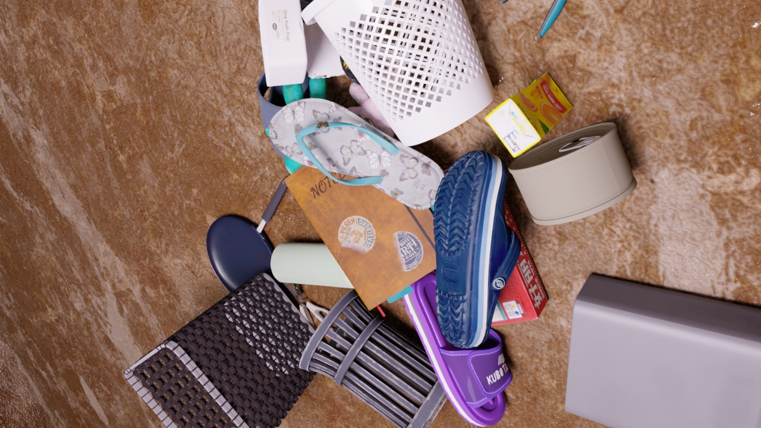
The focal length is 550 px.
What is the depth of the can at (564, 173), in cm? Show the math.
Endpoints: (521, 196), (626, 154)
Real size ≈ 13.2 cm
Size in the image = sqrt((626 - 521)^2 + (196 - 154)^2) = 113 px
Depth = focal length * real size / size in the image = 550 * 13.2 / 113 = 64.2 cm
